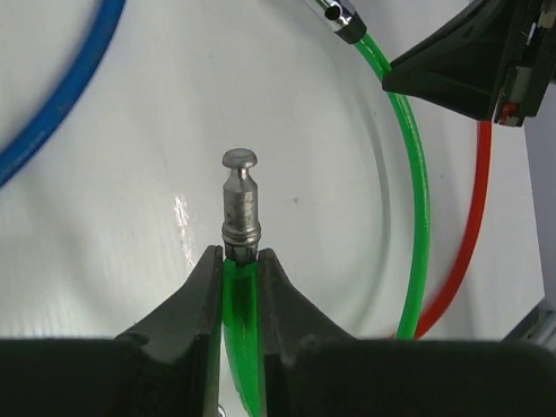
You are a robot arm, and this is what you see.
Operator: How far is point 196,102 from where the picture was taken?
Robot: Around 26.6 cm.
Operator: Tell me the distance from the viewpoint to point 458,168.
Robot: That's 49.7 cm.
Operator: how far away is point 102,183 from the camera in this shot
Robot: 22.4 cm from the camera.
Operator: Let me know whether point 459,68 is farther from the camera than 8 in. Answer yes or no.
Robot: Yes.
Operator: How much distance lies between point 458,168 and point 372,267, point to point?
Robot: About 19.0 cm.
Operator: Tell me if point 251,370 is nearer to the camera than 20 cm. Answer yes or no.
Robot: Yes.
